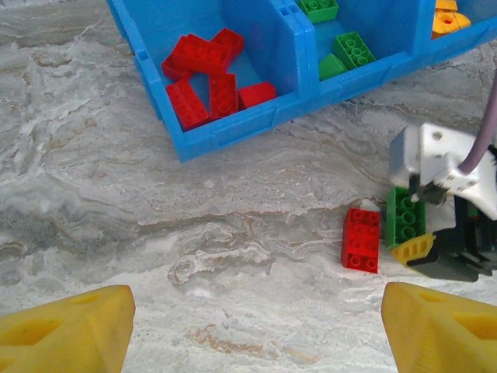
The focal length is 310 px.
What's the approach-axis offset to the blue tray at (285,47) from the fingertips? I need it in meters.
Roughly 0.268 meters ahead of the tips.

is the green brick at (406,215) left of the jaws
No

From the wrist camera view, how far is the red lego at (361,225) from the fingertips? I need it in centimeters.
It measures 24.5 centimeters.

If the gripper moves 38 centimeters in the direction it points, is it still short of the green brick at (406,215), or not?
No

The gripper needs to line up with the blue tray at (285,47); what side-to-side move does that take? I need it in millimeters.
Should be 29 millimeters to the right.

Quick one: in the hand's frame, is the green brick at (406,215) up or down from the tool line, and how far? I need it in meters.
Move the gripper 0.089 meters down.

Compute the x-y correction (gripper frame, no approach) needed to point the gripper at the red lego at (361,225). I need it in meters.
Move 0.108 meters to the right and 0.099 meters down.

